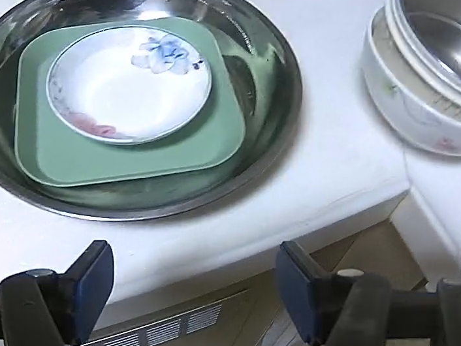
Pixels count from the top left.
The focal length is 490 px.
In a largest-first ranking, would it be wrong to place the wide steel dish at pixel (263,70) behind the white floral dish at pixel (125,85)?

Yes.

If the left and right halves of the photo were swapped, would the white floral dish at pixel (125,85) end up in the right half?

Yes.

